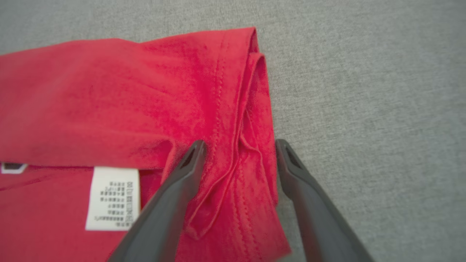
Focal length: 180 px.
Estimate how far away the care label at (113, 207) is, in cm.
8.6
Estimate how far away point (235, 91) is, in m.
0.097
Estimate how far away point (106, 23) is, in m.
0.142
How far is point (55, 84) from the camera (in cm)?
9.9
